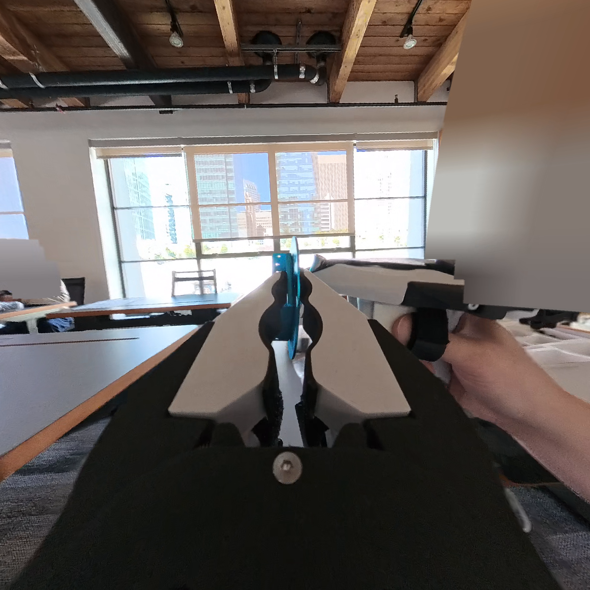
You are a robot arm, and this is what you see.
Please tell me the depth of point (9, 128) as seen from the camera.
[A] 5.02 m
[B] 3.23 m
B
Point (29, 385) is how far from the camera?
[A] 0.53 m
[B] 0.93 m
A
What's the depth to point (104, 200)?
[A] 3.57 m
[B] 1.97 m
A
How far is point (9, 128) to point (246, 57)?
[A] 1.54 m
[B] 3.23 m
B
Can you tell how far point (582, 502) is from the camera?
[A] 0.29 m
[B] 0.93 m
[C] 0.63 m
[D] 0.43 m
B
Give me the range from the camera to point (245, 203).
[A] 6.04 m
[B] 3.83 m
B
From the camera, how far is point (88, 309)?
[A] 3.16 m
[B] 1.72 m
B
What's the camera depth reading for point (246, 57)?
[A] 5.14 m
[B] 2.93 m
B
